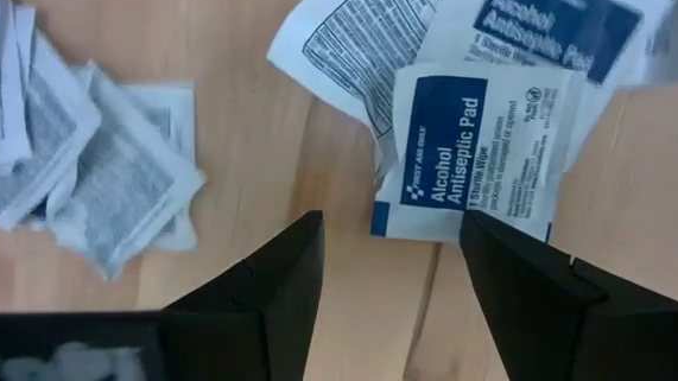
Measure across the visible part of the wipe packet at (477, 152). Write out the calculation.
True size ~ 4.5 cm
Opposite edges: (396, 139), (561, 167)
Size in the image = sqrt((561 - 396)**2 + (167 - 139)**2) = 167 px
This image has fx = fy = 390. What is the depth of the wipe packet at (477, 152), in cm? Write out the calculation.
Distance from the camera = focal length * true size / size in the image = 390 * 4.5 / 167 = 10.5 cm
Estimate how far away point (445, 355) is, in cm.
11.5
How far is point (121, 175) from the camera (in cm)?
11.4
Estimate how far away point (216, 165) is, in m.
0.115
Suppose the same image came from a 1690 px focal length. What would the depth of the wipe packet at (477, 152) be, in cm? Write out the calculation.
Distance from the camera = focal length * true size / size in the image = 1690 * 4.5 / 167 = 45.5 cm
